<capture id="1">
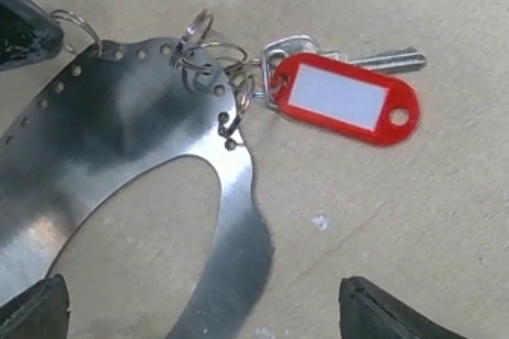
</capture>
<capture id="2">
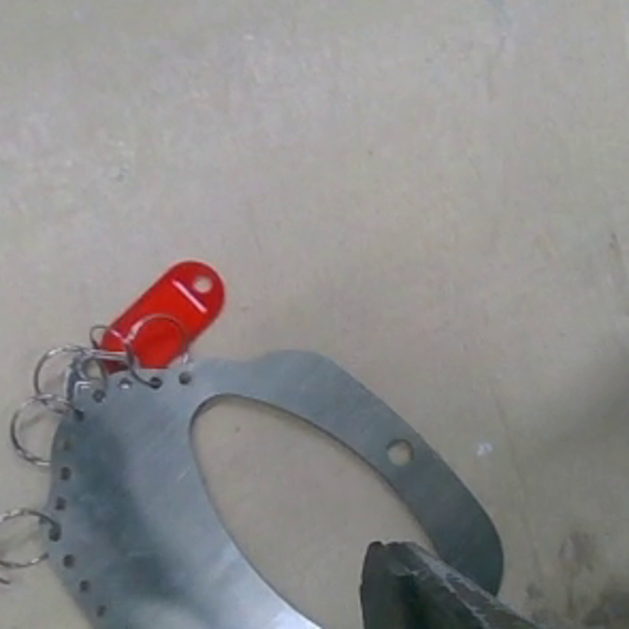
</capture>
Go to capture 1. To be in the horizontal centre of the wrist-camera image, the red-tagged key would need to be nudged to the left.
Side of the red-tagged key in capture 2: left.
